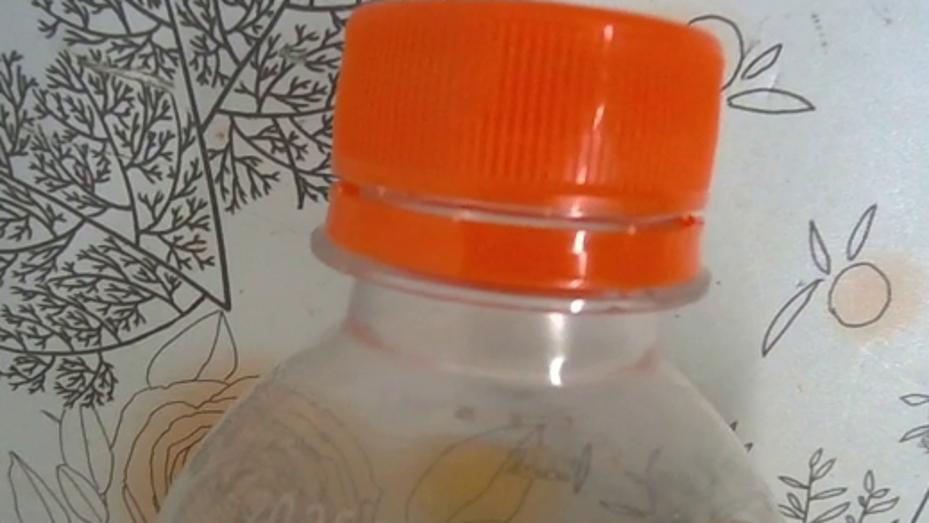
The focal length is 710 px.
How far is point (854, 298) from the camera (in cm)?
9.0
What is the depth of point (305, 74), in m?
0.087
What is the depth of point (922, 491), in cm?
9.7
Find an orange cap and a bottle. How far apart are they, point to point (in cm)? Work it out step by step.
Orange cap: pixel (527, 142), depth ≈ 6.4 cm
Bottle: pixel (471, 514), depth ≈ 6.5 cm
Difference in the image plane ≈ 3.4 cm
Depth difference = 6.5 - 6.4 = 0.1 cm
Total distance = √(difference in the image plane² + depth difference²) = √(3.4² + 0.1²) = 3.4 cm
